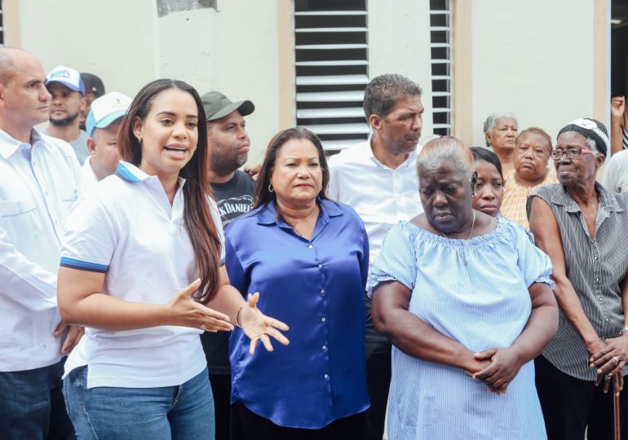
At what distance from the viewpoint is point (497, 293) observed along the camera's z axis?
115 inches

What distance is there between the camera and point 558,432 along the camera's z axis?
3688 millimetres

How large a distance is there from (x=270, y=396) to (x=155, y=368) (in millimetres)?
812

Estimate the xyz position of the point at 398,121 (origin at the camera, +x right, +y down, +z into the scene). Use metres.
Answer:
(0.47, -0.55, 4.04)

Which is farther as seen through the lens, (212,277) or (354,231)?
(354,231)

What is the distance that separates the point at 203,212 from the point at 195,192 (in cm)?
10

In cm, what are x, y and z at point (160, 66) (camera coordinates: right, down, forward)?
(-125, -125, 591)

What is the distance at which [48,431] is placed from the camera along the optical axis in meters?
3.25

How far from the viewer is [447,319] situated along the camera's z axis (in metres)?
2.90

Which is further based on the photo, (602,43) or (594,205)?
(602,43)

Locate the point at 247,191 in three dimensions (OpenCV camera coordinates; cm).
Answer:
(-38, -16, 418)

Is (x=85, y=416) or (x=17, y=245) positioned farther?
(x=17, y=245)

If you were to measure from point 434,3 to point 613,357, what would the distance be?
4.36 metres

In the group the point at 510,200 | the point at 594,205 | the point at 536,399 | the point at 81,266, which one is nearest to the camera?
the point at 81,266

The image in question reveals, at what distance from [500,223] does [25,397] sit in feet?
7.02

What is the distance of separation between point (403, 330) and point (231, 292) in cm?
70

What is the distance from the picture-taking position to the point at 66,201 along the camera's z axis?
3.38 m

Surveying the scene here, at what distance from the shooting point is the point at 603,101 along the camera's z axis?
7043 mm

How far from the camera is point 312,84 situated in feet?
21.6

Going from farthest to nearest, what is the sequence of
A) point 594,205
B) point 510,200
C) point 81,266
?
point 510,200 → point 594,205 → point 81,266

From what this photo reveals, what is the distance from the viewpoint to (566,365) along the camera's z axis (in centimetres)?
364

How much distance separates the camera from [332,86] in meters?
6.64

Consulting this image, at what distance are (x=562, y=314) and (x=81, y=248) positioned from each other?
240 cm
